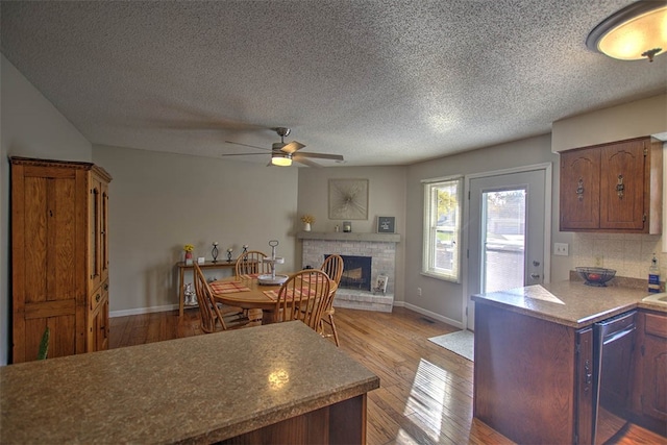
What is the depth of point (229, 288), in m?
2.910
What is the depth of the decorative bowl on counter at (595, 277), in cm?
258.2
